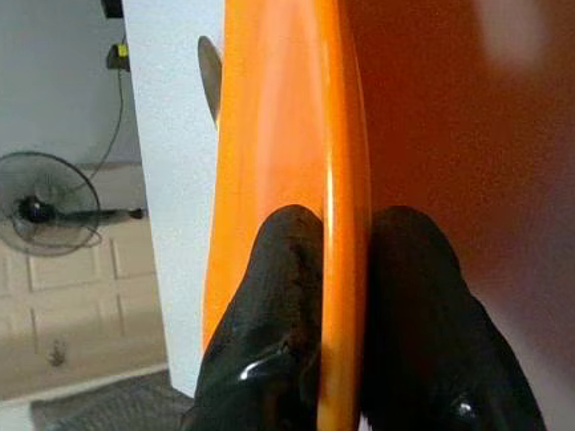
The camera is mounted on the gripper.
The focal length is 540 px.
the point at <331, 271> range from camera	6.5cm.
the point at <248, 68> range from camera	19.9cm.
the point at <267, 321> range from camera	6.5cm.
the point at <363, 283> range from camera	6.6cm.
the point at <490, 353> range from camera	6.1cm.
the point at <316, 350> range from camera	6.3cm.
